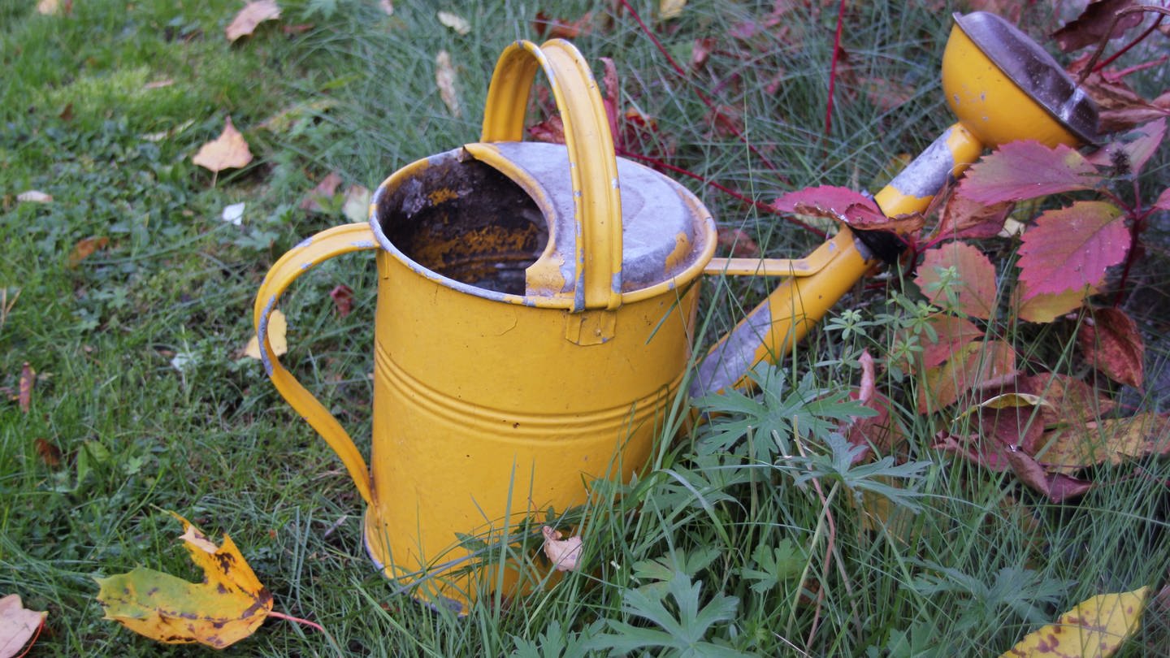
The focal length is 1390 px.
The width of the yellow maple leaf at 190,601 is 10.5 cm.
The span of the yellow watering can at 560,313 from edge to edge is 22.1 cm.
